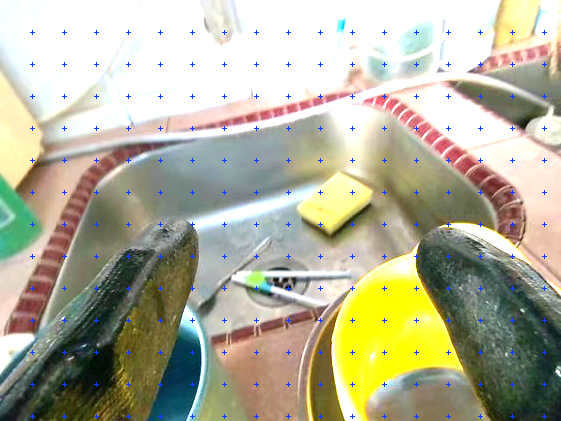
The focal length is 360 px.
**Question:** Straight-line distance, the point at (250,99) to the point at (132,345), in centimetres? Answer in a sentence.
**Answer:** I get 52.6 centimeters.

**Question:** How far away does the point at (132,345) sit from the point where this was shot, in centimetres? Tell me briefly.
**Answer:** Around 6.3 centimeters.

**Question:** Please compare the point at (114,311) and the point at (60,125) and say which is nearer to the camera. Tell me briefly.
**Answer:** Should be the point at (114,311).

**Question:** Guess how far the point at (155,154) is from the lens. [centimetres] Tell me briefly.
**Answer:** Looks like 48.8 centimeters.

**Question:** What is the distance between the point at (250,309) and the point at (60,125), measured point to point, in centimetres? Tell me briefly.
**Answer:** ~39.9 centimeters

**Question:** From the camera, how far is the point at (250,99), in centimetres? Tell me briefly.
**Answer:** Roughly 54.9 centimeters from the viewpoint.

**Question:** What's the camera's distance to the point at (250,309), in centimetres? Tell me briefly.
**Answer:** Somewhere near 44.6 centimeters.

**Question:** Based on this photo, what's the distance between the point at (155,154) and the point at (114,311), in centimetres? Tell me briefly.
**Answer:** roughly 46.4 centimeters

